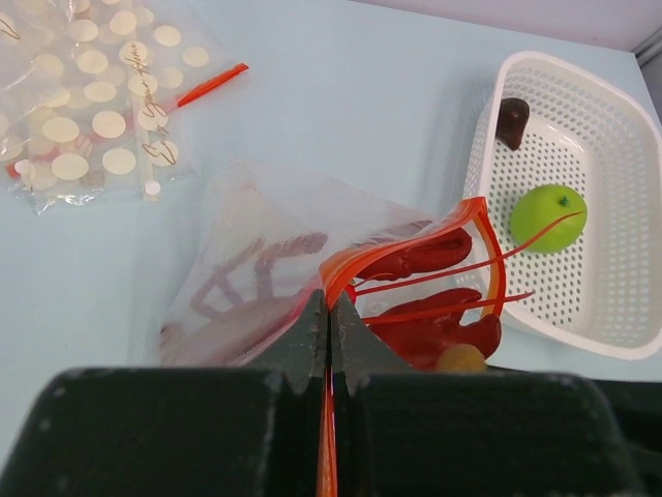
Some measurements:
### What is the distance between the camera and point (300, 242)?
About 16.6 inches from the camera.

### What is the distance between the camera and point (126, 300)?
I'd estimate 14.4 inches.

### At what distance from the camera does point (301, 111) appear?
Looks like 19.0 inches.

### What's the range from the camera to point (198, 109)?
I'd estimate 17.5 inches.

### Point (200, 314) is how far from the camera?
Roughly 14.7 inches.

